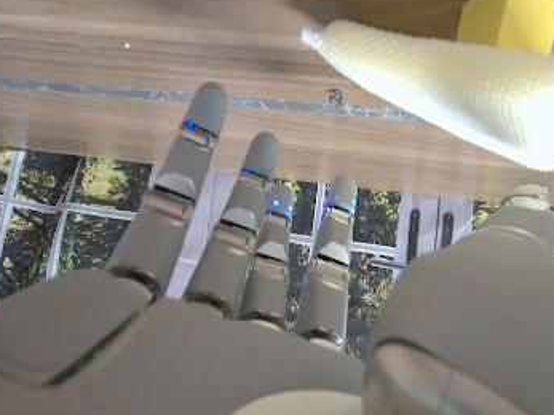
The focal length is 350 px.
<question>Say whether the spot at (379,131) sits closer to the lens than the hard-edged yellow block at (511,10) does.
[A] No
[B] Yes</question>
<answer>[A]</answer>
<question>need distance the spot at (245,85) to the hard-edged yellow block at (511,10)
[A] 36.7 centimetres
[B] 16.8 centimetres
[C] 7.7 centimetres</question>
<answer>[B]</answer>
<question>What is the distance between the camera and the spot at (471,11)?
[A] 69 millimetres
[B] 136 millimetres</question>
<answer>[B]</answer>
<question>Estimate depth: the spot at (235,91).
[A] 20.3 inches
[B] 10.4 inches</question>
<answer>[B]</answer>
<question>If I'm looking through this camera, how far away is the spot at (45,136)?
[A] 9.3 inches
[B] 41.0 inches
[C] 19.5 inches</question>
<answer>[C]</answer>
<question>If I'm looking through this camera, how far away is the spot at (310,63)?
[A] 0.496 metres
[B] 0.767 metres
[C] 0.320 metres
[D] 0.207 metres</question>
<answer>[D]</answer>
